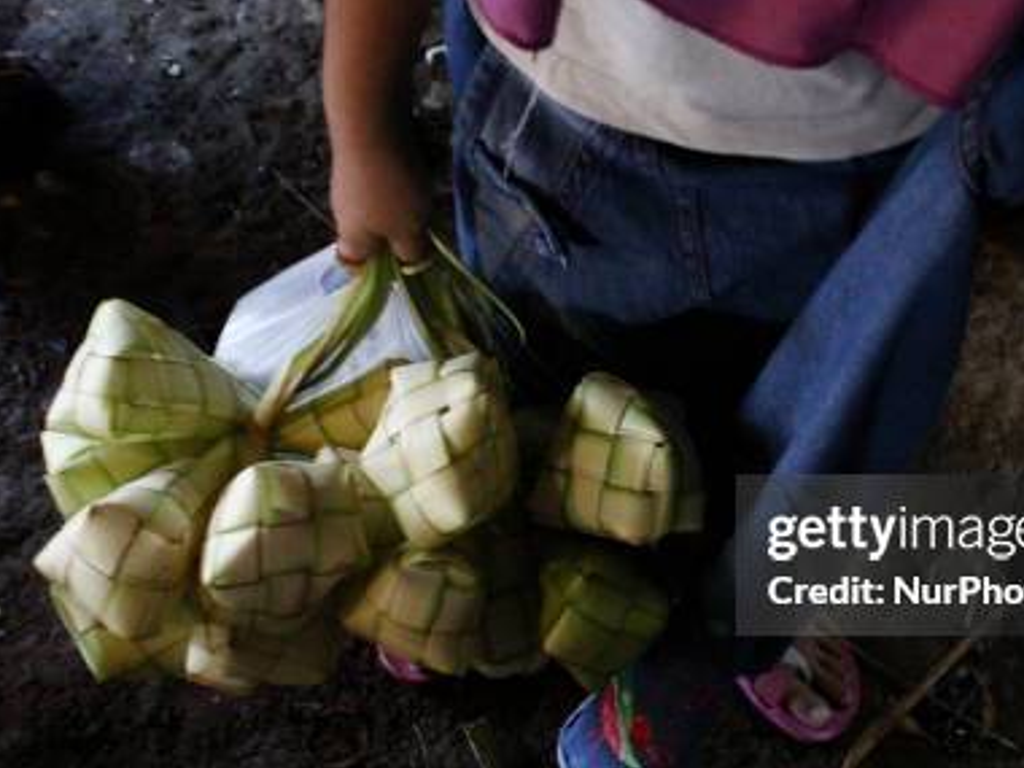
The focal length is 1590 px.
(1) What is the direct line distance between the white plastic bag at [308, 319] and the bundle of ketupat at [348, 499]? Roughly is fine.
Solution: They're about 14 cm apart.
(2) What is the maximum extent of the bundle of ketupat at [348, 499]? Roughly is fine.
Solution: That's around 31 cm.
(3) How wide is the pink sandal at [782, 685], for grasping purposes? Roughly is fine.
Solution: Roughly 9 cm.
